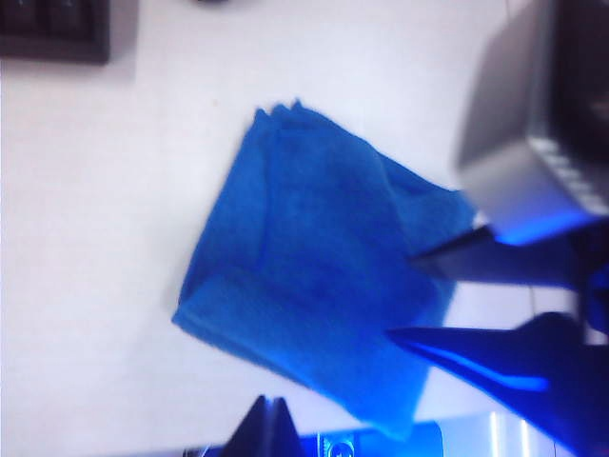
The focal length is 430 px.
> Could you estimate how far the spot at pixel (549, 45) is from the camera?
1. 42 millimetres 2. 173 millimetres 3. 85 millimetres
3
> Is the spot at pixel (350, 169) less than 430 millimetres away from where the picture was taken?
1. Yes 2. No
1
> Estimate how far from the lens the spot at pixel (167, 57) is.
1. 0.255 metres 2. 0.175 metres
1
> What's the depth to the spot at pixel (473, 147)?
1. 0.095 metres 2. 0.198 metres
1
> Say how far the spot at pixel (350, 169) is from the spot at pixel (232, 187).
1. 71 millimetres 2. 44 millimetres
1
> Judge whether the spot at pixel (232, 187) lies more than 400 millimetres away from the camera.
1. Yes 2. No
2
